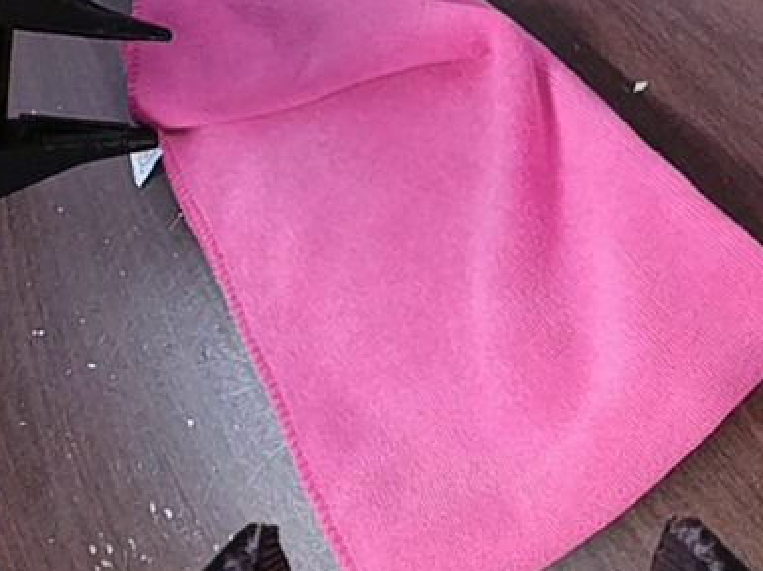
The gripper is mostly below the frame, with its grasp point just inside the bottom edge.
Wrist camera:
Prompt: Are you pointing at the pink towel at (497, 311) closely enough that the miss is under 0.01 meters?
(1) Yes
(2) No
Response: (2) No

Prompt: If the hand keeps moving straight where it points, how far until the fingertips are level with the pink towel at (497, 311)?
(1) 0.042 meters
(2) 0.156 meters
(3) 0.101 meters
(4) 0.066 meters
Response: (3) 0.101 meters

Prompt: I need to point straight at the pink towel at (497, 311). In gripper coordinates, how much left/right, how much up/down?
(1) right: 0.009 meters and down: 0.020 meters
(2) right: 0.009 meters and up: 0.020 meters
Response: (1) right: 0.009 meters and down: 0.020 meters

